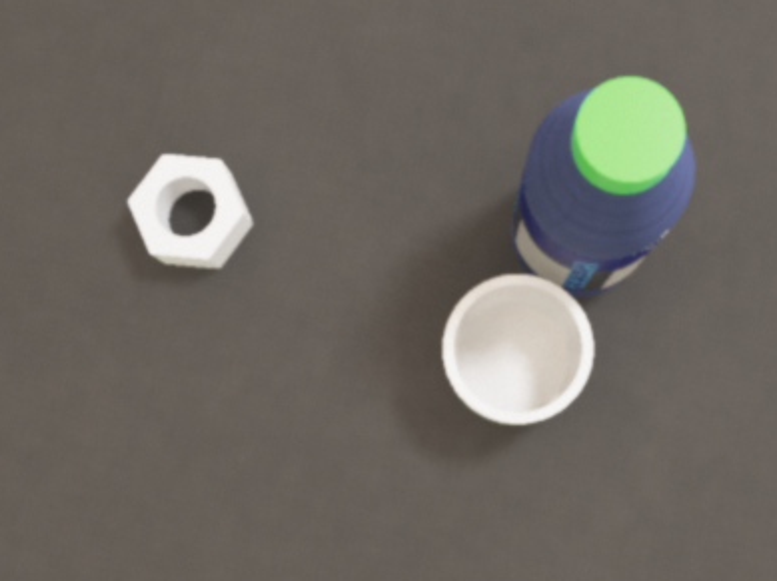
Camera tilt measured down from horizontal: 80 deg
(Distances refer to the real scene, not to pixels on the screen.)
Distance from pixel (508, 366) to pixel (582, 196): 114 millimeters
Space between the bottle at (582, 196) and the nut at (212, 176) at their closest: 103 millimeters
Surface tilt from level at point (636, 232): 63 deg
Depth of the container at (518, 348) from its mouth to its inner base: 34 millimeters
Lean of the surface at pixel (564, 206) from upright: 27 deg
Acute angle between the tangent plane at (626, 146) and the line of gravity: 90 deg
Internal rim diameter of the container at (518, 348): 47 millimeters
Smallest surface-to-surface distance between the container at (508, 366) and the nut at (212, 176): 91 millimeters
